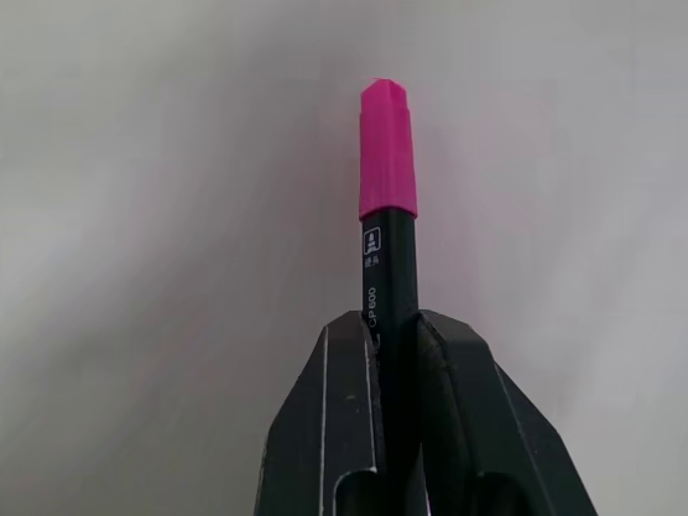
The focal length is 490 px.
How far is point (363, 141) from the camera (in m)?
0.106
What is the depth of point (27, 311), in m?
0.105
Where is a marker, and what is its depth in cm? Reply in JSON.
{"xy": [387, 290], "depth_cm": 9.5}
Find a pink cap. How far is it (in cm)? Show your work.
Location: (385, 150)
Opposite edges: (360, 149), (412, 149)
Apparent size = 412 - 360 = 52 px
True size ≈ 1.1 cm
Depth = focal length · true size / apparent size = 490 · 1.1 / 52 = 10.4 cm
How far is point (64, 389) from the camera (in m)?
0.103
